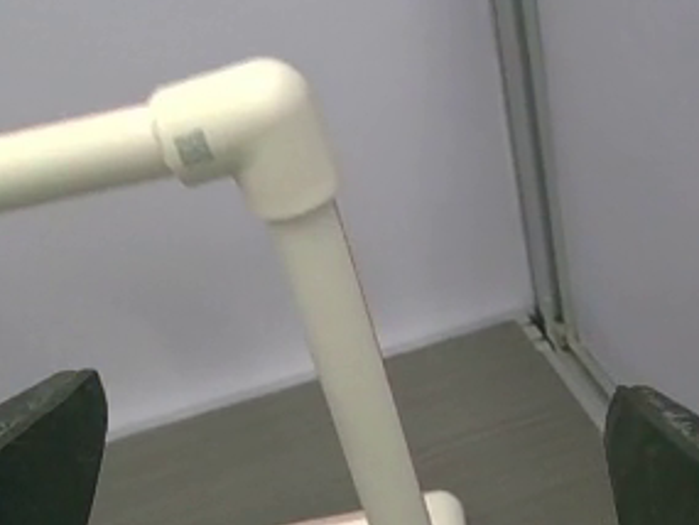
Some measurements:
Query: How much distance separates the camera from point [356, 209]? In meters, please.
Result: ~0.84m
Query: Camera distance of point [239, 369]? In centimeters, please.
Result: ~88cm
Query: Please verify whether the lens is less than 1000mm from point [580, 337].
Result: yes
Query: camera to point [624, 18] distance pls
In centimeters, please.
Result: ~61cm
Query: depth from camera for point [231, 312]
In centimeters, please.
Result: ~86cm
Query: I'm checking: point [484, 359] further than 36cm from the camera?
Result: yes
